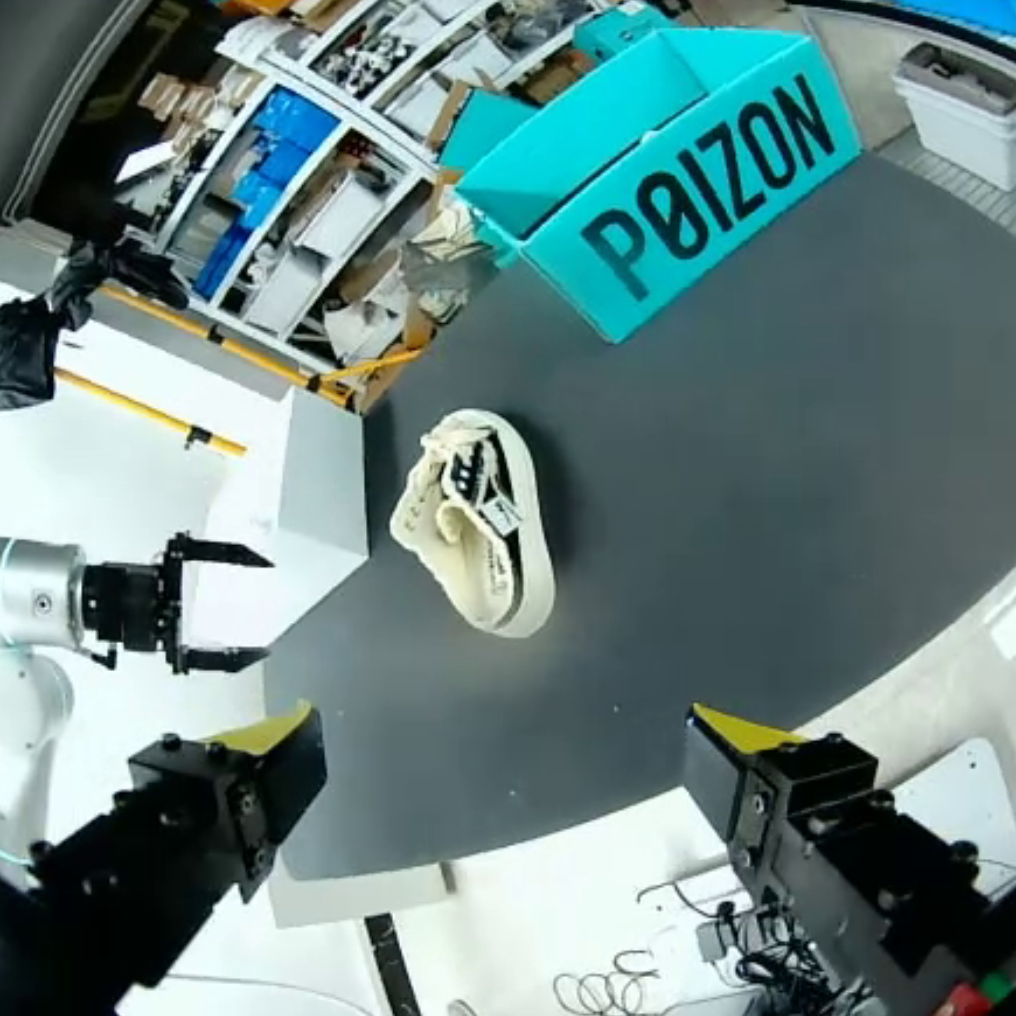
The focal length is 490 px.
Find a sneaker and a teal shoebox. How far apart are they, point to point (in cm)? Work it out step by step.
Sneaker: at (489, 503), depth ≈ 42.7 cm
Teal shoebox: at (655, 157), depth ≈ 30.4 cm
Difference in the image plane ≈ 32.0 cm
Depth difference = 42.7 - 30.4 = 12.3 cm
Distance = sqrt(difference in the image plane^2 + depth difference^2) = sqrt(32.0^2 + 12.3^2) = 34.3 cm
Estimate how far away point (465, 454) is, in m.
0.451
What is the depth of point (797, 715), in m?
0.268
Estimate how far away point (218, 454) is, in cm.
196.2
